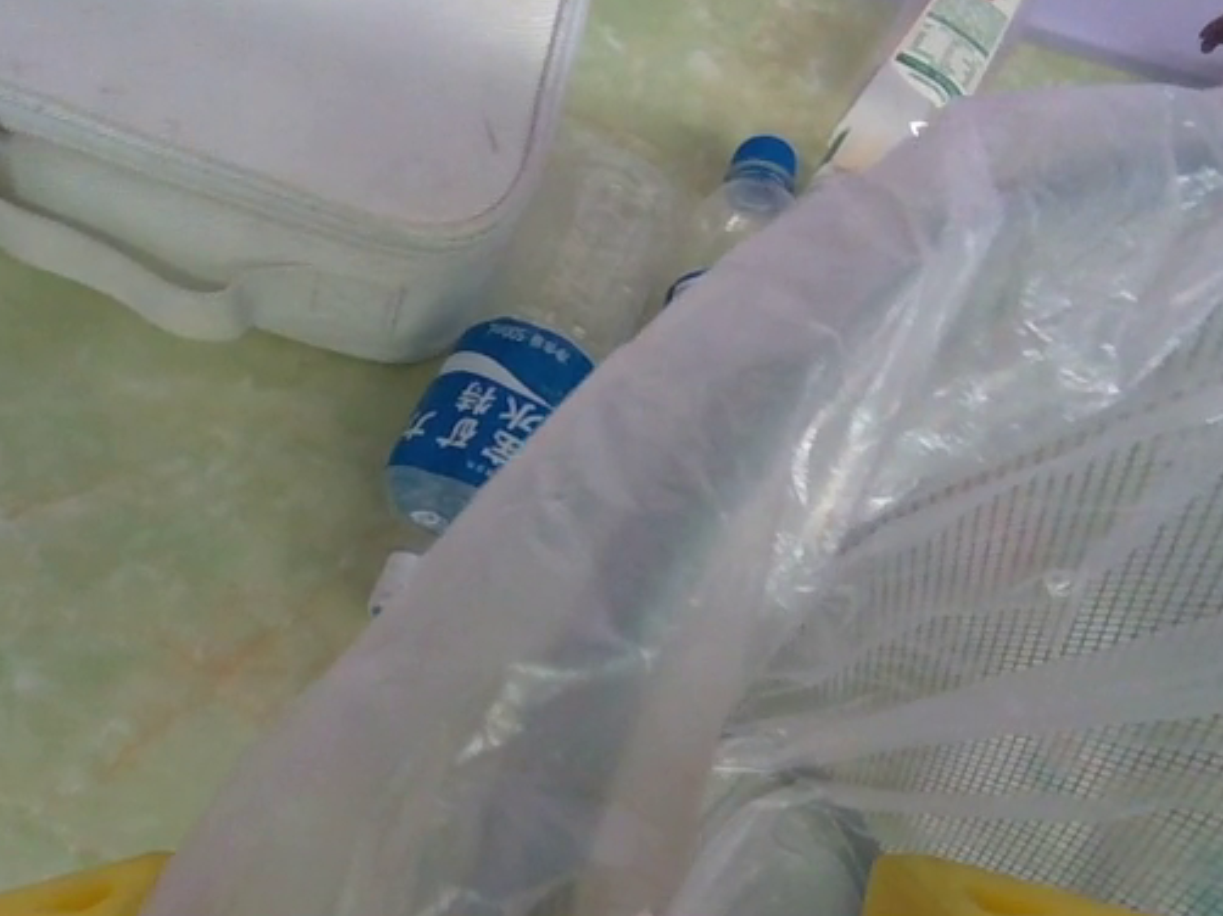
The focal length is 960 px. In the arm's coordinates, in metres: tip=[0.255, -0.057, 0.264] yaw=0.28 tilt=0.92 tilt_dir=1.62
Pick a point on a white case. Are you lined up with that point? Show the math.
White case: pixel (186, 105)
Spot straight below the gripper: (322, 893)
Gap right in the picture ≈ -0.072 m
Gap up in the picture ≈ 0.229 m
Picture right, in the arm's axes = (cos(yaw), sin(yaw)) = (cos(0.28), sin(0.28)) = (0.961, 0.276)
Picture up, in the arm's axes = (-sin(yaw), cos(yaw)) = (-0.276, 0.961)
Move = gap right × picture right + gap up × picture up = -0.072 × (0.961, 0.276) + 0.229 × (-0.276, 0.961) = (-0.132, 0.200) m
Target = tip + move = (0.255, -0.057) + (-0.132, 0.200) = (0.123, 0.143) m
Distance to move = √((-0.132)² + 0.200²) = 0.240 m
Lined up (within 0.02 m)? 0.240 ≥ 0.02, so no
